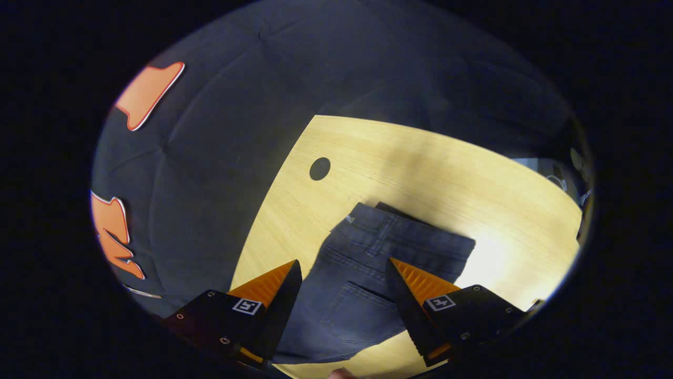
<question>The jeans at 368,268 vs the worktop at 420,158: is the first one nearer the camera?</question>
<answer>yes</answer>
